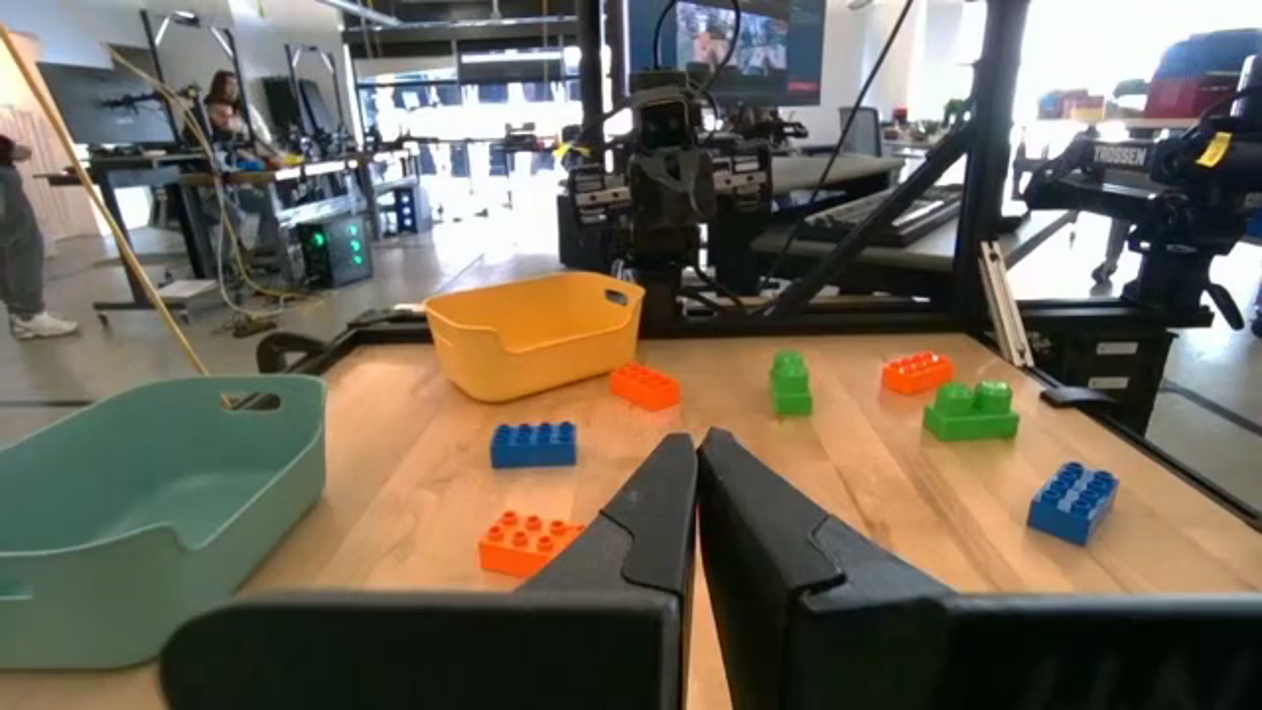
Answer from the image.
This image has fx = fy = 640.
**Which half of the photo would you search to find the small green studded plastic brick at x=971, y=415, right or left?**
right

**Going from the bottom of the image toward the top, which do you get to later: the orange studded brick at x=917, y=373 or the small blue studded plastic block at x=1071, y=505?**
the orange studded brick

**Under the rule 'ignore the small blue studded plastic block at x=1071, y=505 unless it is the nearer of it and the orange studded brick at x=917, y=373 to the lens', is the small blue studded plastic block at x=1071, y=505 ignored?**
no

